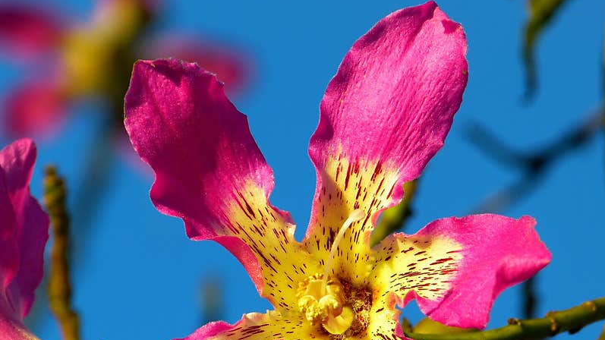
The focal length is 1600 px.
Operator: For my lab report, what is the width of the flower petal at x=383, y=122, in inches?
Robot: roughly 1.3in
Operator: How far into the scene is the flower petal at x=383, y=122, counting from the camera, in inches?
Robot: roughly 17.5in
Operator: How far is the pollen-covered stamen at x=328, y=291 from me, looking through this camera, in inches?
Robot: roughly 18.0in
